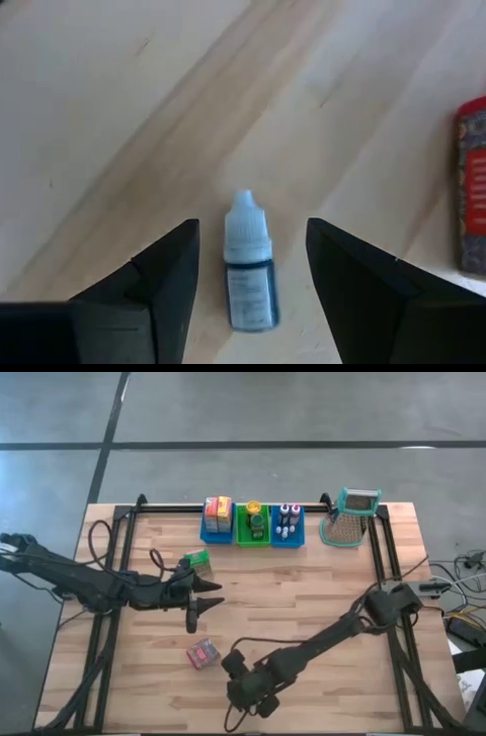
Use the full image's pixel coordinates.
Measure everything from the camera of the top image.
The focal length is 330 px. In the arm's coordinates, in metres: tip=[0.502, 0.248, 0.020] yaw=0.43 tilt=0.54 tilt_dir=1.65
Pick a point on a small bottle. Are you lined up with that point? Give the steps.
Small bottle: pixel (249, 272)
Where the gripper would land: (258, 235)
Offset right in the picture ~ -0.003 m
Offset up in the picture ~ -0.012 m
Picture right, in the arm's axes = (cos(yaw), sin(yaw)) = (cos(0.43), sin(0.43)) = (0.909, 0.417)
Picture up, in the arm's axes = (-sin(yaw), cos(yaw)) = (-0.417, 0.909)
Move = offset right * picture right + offset up * picture up = -0.003 * (0.909, 0.417) + (-0.012) * (-0.417, 0.909) = (0.002, -0.012) m
New position = tip + move = (0.502, 0.248) + (0.002, -0.012) = (0.504, 0.236) m
Distance to move = sqrt(0.002**2 + (-0.012)**2) = 0.012 m
Lined up (within 0.02 m)? 0.012 < 0.02, so yes
